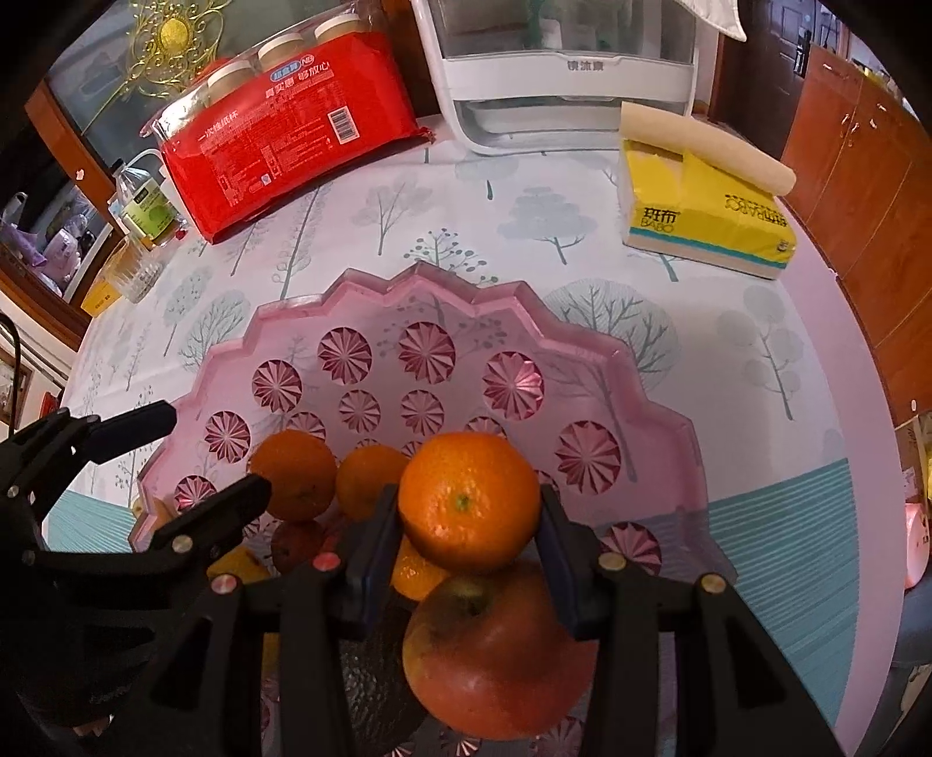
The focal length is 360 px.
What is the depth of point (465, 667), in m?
0.08
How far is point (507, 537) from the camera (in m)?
0.09
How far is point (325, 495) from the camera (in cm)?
15.2
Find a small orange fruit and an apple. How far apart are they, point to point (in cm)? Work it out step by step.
Small orange fruit: pixel (470, 492), depth ≈ 9.5 cm
Apple: pixel (490, 658), depth ≈ 7.9 cm
Gap across the image ≈ 4.6 cm
Depth gap = 9.5 - 7.9 = 1.6 cm
Distance = √(gap across the image² + depth gap²) = √(4.6² + 1.6²) = 4.9 cm
